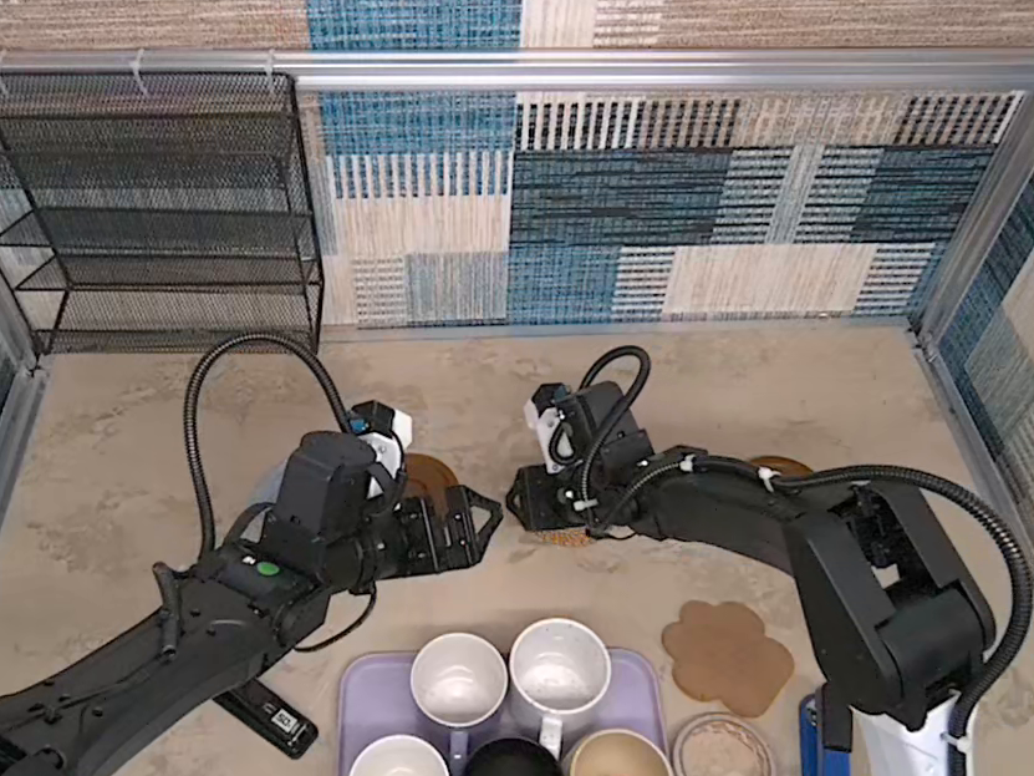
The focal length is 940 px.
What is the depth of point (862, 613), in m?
0.57
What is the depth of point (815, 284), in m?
1.23
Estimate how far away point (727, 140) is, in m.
1.07
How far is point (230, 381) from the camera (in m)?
1.19
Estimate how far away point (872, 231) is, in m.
1.16
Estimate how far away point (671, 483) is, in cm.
74.2
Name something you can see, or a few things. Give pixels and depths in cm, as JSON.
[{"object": "brown flower-shaped coaster", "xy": [722, 653], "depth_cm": 93.4}, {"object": "white mug purple outside", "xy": [459, 681], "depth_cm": 90.0}, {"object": "white ceramic mug", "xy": [561, 670], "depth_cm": 91.1}, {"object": "black wire shelf rack", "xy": [127, 209], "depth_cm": 111.3}, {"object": "purple serving tray", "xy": [376, 694], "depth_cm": 91.3}, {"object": "black remote control", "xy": [281, 726], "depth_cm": 86.3}]
